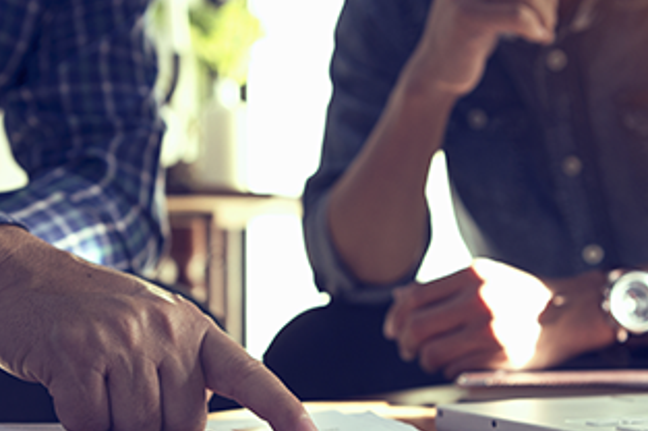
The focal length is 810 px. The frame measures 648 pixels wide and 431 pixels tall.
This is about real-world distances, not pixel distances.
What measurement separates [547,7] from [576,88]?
0.72 feet

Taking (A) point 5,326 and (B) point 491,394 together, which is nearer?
(A) point 5,326

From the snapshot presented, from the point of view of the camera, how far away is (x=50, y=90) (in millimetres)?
996

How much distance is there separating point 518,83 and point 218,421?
2.74 ft

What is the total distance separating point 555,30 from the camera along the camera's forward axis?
3.83 feet

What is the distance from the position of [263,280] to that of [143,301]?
254cm

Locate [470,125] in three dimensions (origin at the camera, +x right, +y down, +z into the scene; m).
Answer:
(0.22, -0.13, 1.20)

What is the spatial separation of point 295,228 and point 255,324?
37 centimetres

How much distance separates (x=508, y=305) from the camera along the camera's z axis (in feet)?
2.74

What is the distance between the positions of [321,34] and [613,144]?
1.90m

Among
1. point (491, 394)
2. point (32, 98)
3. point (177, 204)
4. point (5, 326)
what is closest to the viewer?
point (5, 326)

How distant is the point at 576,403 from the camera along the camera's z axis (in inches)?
19.5

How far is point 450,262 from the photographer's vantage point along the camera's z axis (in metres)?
2.65

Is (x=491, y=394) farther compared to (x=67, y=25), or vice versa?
(x=67, y=25)

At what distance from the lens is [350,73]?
1.24m

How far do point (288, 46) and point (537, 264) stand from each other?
194cm

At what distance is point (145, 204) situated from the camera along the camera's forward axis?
0.95 m

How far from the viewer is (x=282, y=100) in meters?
2.94

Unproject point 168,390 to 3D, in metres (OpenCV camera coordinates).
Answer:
(-0.08, 0.09, 0.39)

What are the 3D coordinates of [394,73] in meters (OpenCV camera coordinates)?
(0.11, -0.21, 1.24)

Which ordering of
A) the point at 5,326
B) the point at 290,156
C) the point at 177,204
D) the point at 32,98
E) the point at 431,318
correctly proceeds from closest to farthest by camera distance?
the point at 5,326 → the point at 431,318 → the point at 32,98 → the point at 177,204 → the point at 290,156

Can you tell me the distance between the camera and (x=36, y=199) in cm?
82

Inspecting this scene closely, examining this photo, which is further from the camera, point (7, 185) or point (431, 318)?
point (7, 185)
